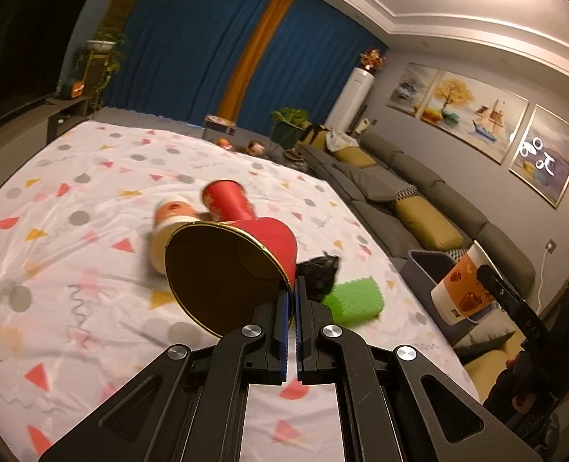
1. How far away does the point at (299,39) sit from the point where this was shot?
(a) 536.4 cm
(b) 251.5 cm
(b) 251.5 cm
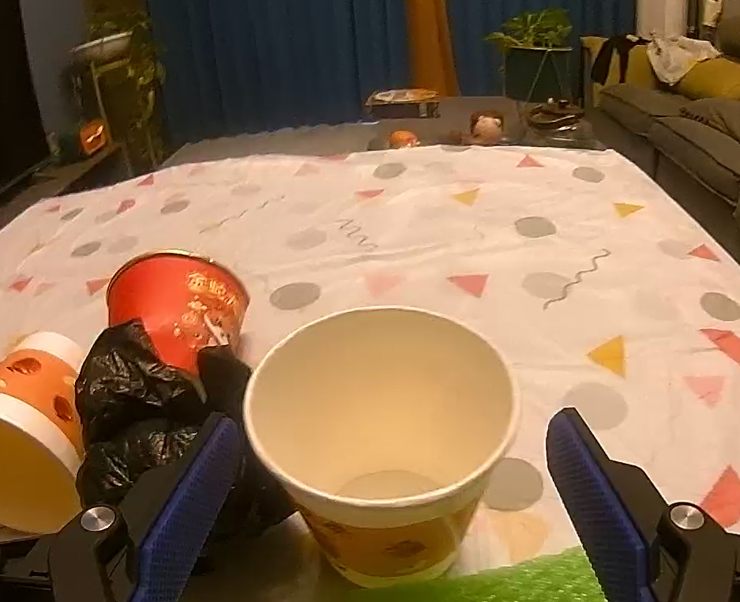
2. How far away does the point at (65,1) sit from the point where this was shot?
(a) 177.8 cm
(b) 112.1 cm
(a) 177.8 cm
